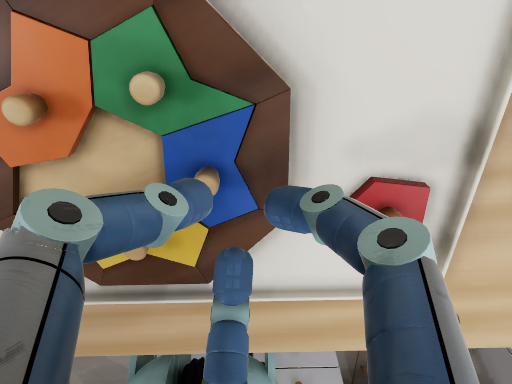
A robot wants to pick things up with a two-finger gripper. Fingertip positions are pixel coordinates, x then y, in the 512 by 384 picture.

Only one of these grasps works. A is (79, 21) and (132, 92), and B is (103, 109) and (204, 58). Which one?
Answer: B

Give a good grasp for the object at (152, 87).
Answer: [[129, 50], [174, 116]]

